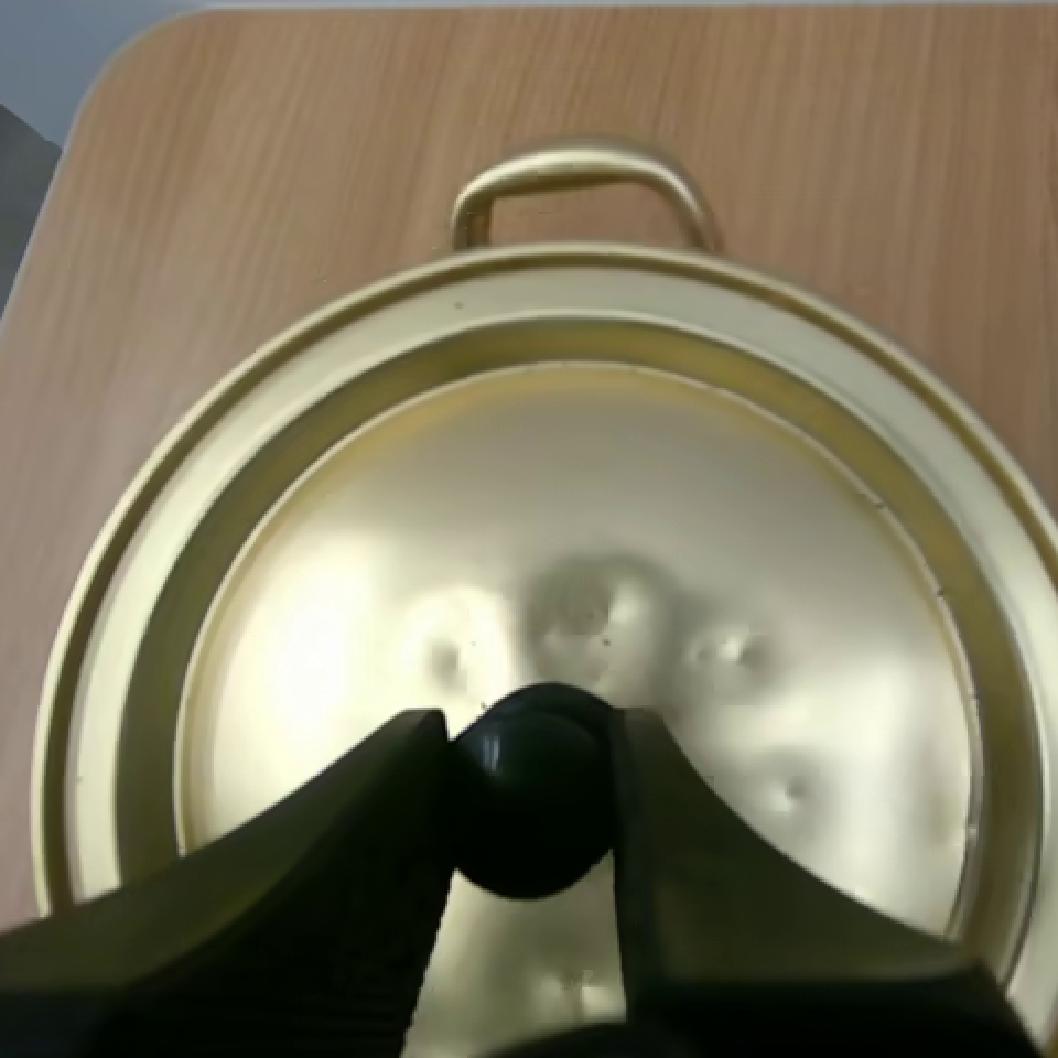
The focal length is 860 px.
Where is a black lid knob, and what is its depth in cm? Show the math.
Location: (532, 790)
Opposite edges: (533, 686), (533, 898)
Size in pixels = 898 − 686 = 212 px
Physical size ≈ 2.9 cm
Depth = focal length × physical size / size in pixels = 860 × 2.9 / 212 = 11.8 cm
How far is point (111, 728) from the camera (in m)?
0.15
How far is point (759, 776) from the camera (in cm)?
15.0
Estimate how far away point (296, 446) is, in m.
0.16
